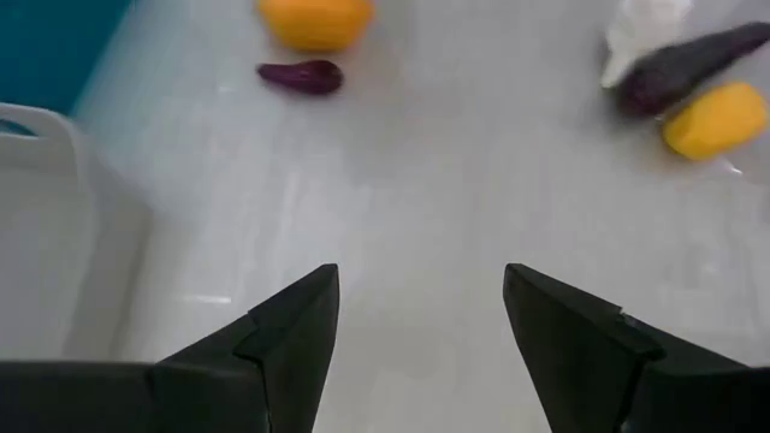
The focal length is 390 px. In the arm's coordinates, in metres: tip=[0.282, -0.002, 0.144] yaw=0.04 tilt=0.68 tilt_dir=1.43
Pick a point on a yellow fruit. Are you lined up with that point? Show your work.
Yellow fruit: pixel (723, 119)
Where the gripper would land if lowered vertically: (373, 321)
Error right in the picture ≈ 0.234 m
Error up in the picture ≈ 0.132 m
Picture right, in the arm's axes = (cos(yaw), sin(yaw)) = (cos(0.04), sin(0.04)) = (0.999, 0.040)
Picture up, in the arm's axes = (-sin(yaw), cos(yaw)) = (-0.040, 0.999)
Move = error right × picture right + error up × picture up = 0.234 × (0.999, 0.040) + 0.132 × (-0.040, 0.999) = (0.228, 0.141) m
Goal = tip + move = (0.282, -0.002) + (0.228, 0.141) = (0.510, 0.139) m
Length of the move = √(0.228² + 0.141²) = 0.268 m
Lined up (within 0.02 m)? 0.268 ≥ 0.02, so no
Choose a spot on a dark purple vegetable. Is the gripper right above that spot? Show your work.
Dark purple vegetable: pixel (669, 72)
Where the gripper would land if lowered vertically: (373, 321)
Error right in the picture ≈ 0.204 m
Error up in the picture ≈ 0.168 m
Picture right, in the arm's axes = (cos(yaw), sin(yaw)) = (cos(0.04), sin(0.04)) = (0.999, 0.040)
Picture up, in the arm's axes = (-sin(yaw), cos(yaw)) = (-0.040, 0.999)
Move = error right × picture right + error up × picture up = 0.204 × (0.999, 0.040) + 0.168 × (-0.040, 0.999) = (0.197, 0.176) m
Goal = tip + move = (0.282, -0.002) + (0.197, 0.176) = (0.479, 0.174) m
Length of the move = √(0.197² + 0.176²) = 0.264 m
Lined up (within 0.02 m)? 0.264 ≥ 0.02, so no
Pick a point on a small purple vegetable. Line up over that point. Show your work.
Small purple vegetable: pixel (314, 77)
Where the gripper would land if lowered vertically: (373, 321)
Error right in the picture ≈ -0.045 m
Error up in the picture ≈ 0.162 m
Picture right, in the arm's axes = (cos(yaw), sin(yaw)) = (cos(0.04), sin(0.04)) = (0.999, 0.040)
Picture up, in the arm's axes = (-sin(yaw), cos(yaw)) = (-0.040, 0.999)
Move = error right × picture right + error up × picture up = -0.045 × (0.999, 0.040) + 0.162 × (-0.040, 0.999) = (-0.051, 0.160) m
Goal = tip + move = (0.282, -0.002) + (-0.051, 0.160) = (0.231, 0.158) m
Length of the move = √((-0.051)² + 0.160²) = 0.168 m
Lined up to begin with (within 0.02 m)? 0.168 ≥ 0.02, so no
